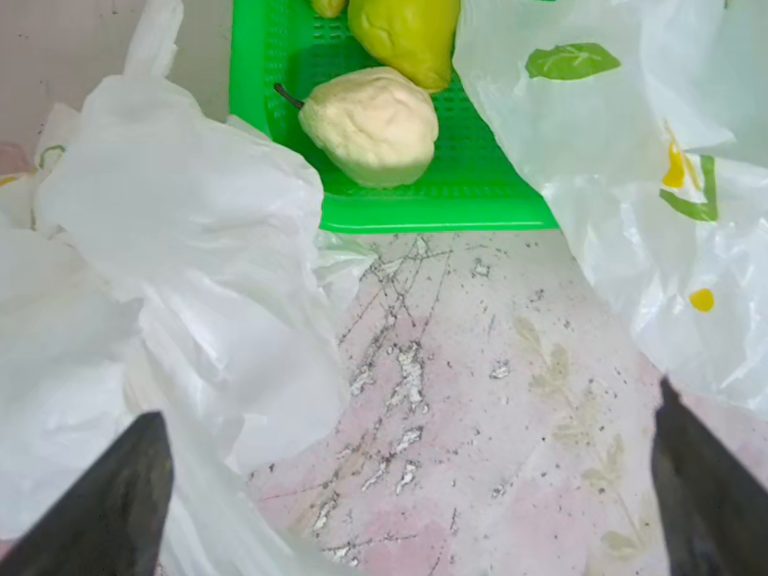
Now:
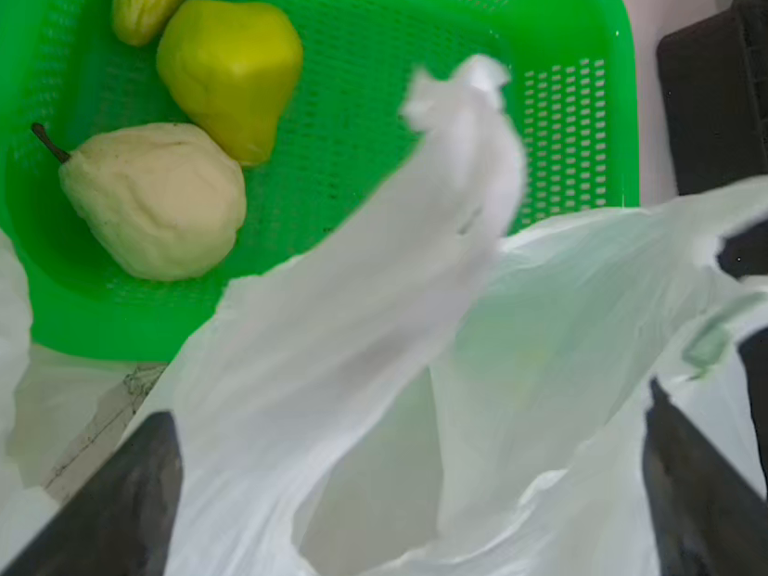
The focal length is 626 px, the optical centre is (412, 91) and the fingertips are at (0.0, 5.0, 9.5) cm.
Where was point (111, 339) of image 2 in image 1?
[364, 216]
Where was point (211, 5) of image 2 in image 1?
out of view
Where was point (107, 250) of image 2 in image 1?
[341, 169]
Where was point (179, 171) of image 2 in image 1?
[381, 98]
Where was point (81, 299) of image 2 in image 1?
[335, 196]
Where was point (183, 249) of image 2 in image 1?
[396, 157]
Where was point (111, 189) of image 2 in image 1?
[337, 120]
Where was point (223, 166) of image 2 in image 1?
[413, 91]
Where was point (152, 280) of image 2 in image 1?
[378, 187]
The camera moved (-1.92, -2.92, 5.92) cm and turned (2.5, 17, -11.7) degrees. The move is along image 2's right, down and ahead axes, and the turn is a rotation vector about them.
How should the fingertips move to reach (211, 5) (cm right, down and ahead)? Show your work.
Match in image 1: out of view, so can't triangulate
Depth by eye ≈ 31.9 cm
Right of the camera ≈ -10.2 cm
Down from the camera ≈ -4.1 cm
Offset = (right, down, depth) - fingertips = (-10.2, -4.1, 31.9) - (0.0, 5.0, 9.5) = (-10.2, -9.1, 22.4) cm
Between the fingers? no
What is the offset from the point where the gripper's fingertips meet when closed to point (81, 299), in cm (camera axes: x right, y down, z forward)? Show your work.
Match in image 1: (335, 196)
Lens distortion: small
Without the rotation = (335, 196) rotated by (-2.5, -17, 11.7) degrees = (107, 195)
Shift in y = 195 - 299 = -104 px
Pixels from centre = 195 - 91 = 104 px
Depth = (focal length * move down - pixels from centre * move ahead) / shift = (626 * (-2.92) - 104 * 5.92) / (-104) = (-1827.92 - 615.68) / (-104) = -2443.6 / (-104) = 23.5 cm
Right of the camera ≈ -12.4 cm
Down from the camera ≈ 7.4 cm
Offset = (right, down, depth) - fingertips = (-12.4, 7.4, 23.5) - (0.0, 5.0, 9.5) = (-12.4, 2.4, 14.0) cm
Between the fingers? no
